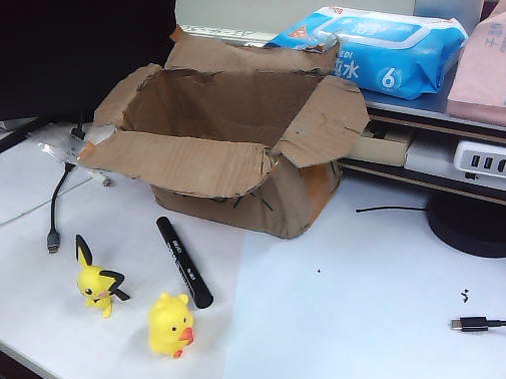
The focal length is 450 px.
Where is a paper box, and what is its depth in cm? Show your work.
Pixel: (234, 131)
Opposite edges: (203, 217), (245, 48)
Span in the image = sqrt((245 - 203)**2 + (217 - 48)**2) = 174 px
Real span ~ 19.1 cm
Distance from the camera = focal length * real span / span in the image = 450 * 19.1 / 174 = 49.4 cm
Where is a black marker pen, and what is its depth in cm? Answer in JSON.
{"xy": [197, 287], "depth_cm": 43.3}
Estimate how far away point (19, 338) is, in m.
0.426
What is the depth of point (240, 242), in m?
0.500
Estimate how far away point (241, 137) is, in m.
0.537
